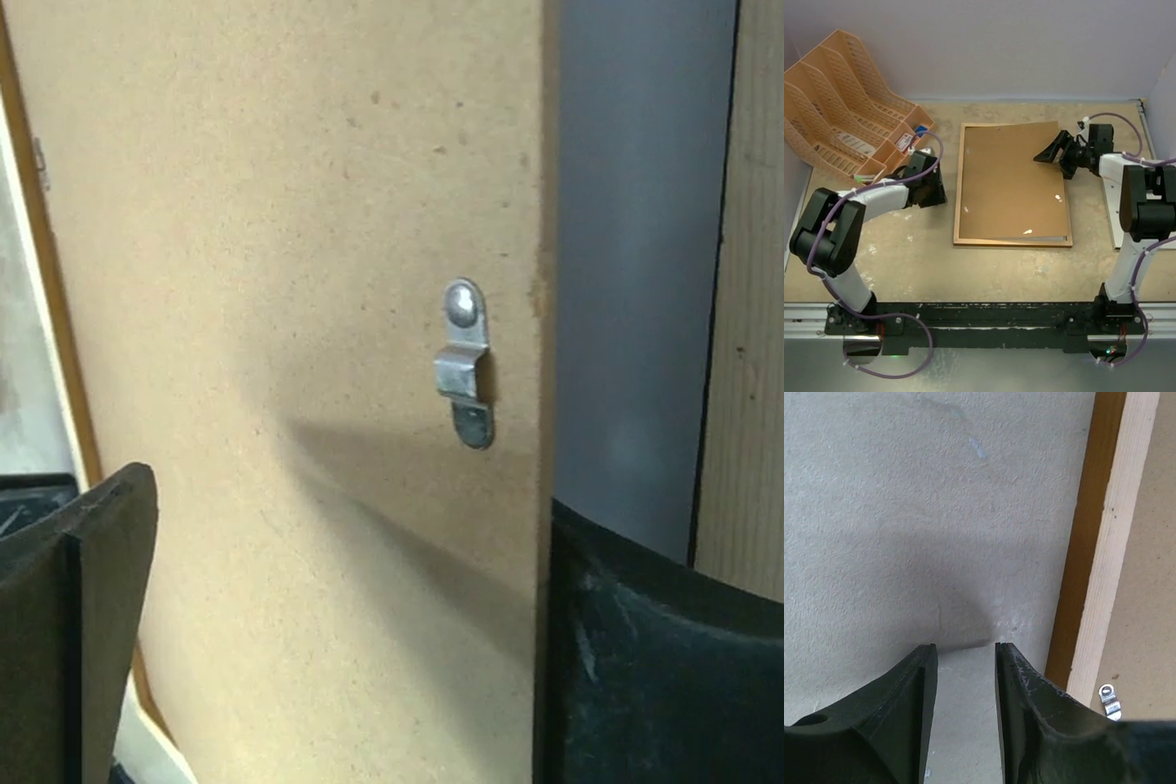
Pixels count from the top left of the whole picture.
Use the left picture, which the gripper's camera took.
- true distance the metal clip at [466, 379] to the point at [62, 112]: 23.2 cm
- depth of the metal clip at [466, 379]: 10.9 cm
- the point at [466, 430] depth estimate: 11.5 cm
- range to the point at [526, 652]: 11.4 cm
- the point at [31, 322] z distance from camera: 41.3 cm
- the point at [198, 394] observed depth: 21.9 cm
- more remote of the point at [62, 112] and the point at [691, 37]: the point at [62, 112]
